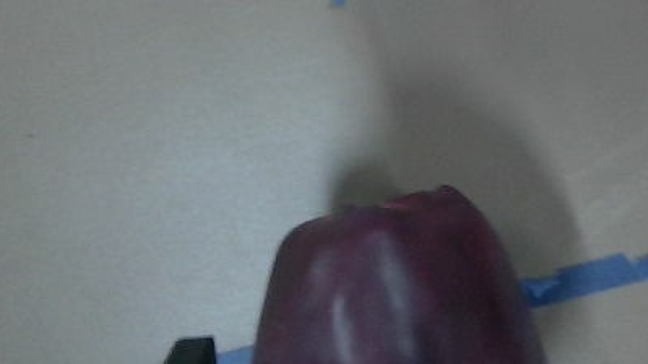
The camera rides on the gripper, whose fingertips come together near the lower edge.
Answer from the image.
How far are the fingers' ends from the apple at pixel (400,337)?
0.014 meters

